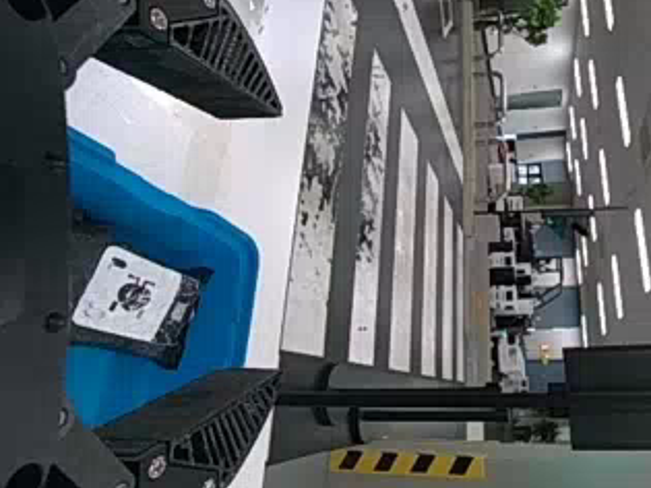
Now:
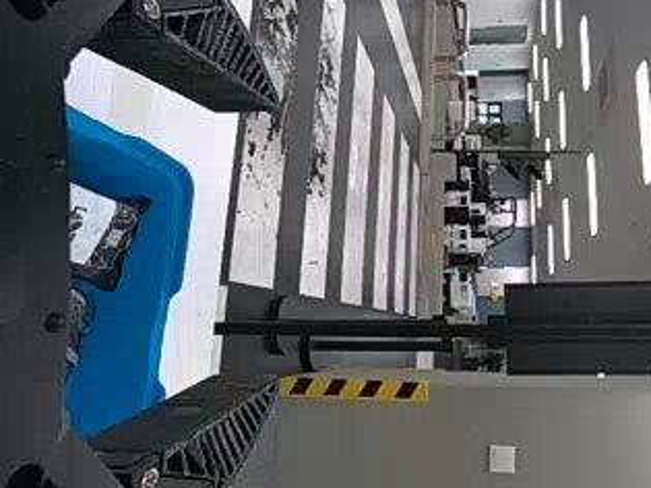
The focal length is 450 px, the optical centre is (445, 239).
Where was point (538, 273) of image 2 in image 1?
[589, 334]
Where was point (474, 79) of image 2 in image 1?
[512, 143]
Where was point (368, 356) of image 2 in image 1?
[417, 426]
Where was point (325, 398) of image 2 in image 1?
[375, 473]
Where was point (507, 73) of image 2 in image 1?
[544, 135]
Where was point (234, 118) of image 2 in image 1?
[295, 187]
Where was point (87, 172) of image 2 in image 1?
[156, 247]
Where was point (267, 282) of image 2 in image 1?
[318, 350]
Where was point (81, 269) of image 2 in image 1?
[147, 348]
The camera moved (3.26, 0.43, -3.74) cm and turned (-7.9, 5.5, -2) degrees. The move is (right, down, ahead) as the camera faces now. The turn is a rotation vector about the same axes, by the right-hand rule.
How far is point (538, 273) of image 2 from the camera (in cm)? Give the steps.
In image 1: (589, 334)
Lens distortion: small
Without the rotation = (589, 334) rotated by (7.9, -5.5, 2) degrees = (538, 273)
Shift in x = 538 - 538 = 0 px, too small to triangulate
Depth: about 972.4 cm
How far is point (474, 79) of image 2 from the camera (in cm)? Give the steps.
In image 1: (512, 143)
Lens distortion: small
Without the rotation = (512, 143) rotated by (7.9, -5.5, 2) degrees = (475, 79)
Shift in x = 475 - 474 = 1 px, too small to triangulate
Depth: about 985.7 cm
